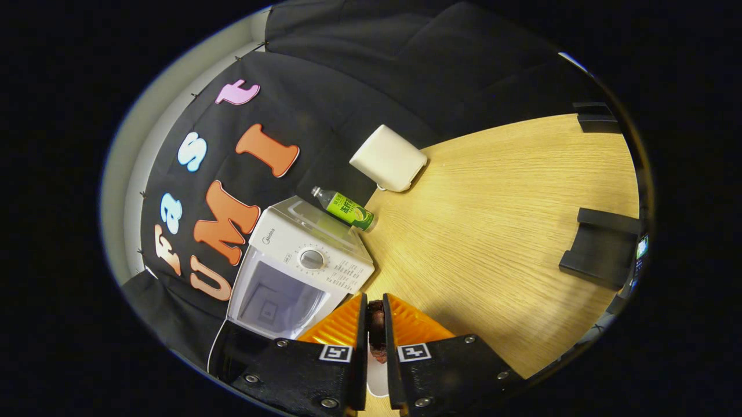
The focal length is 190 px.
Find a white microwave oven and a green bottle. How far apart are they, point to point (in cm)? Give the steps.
White microwave oven: pixel (301, 266), depth ≈ 28.6 cm
Green bottle: pixel (345, 208), depth ≈ 47.4 cm
Gap in the image plane ≈ 12.6 cm
Depth gap = 47.4 - 28.6 = 18.8 cm
Straight-line distance = sqrt(gap in the image plane^2 + depth gap^2) = sqrt(12.6^2 + 18.8^2) = 22.6 cm
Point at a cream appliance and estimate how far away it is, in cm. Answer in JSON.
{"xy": [388, 157], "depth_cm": 38.5}
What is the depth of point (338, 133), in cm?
70.5
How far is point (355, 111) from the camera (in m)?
0.69
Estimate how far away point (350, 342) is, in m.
0.07
